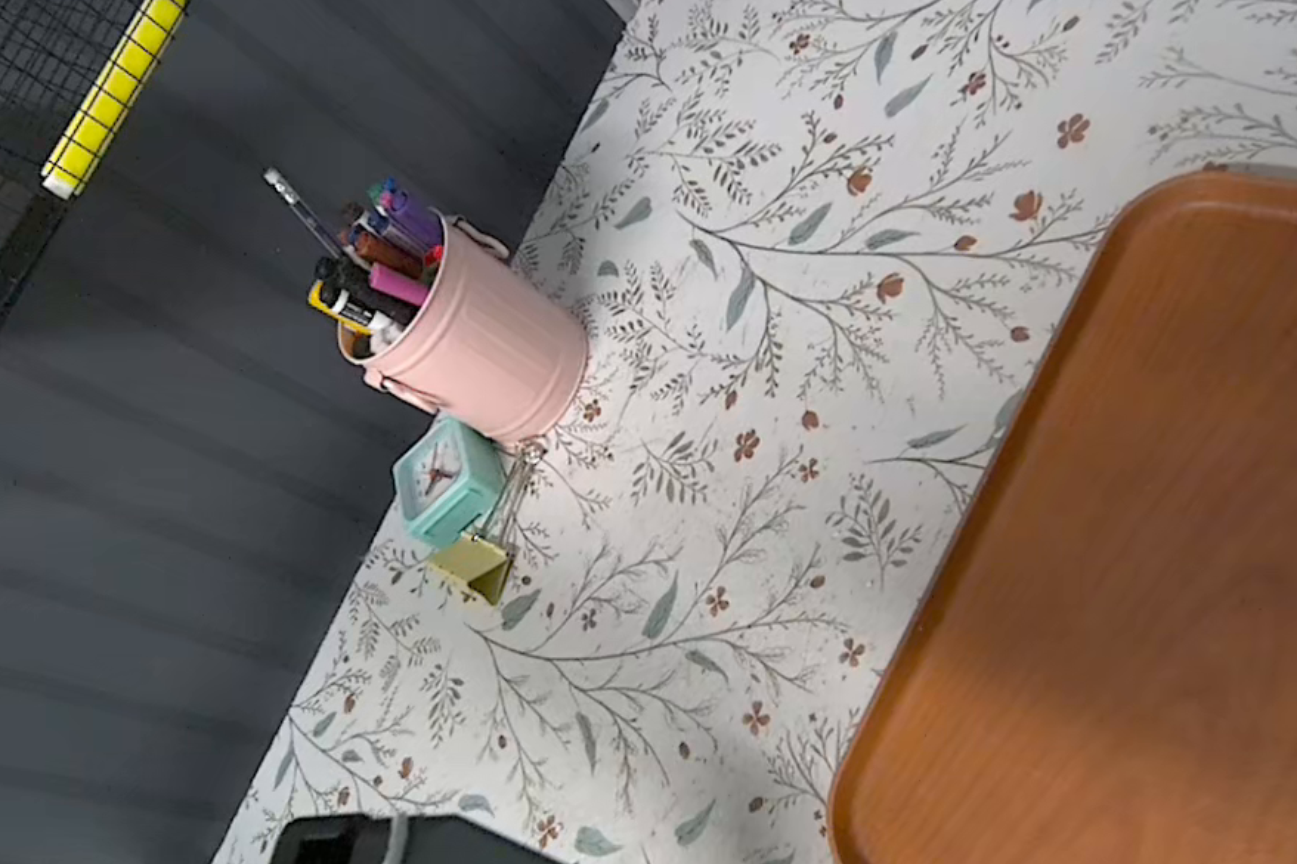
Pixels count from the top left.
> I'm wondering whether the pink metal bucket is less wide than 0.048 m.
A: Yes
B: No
B
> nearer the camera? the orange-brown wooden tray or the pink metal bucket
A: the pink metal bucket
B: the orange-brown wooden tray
B
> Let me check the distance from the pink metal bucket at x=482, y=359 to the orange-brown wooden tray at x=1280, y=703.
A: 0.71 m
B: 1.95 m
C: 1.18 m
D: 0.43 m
D
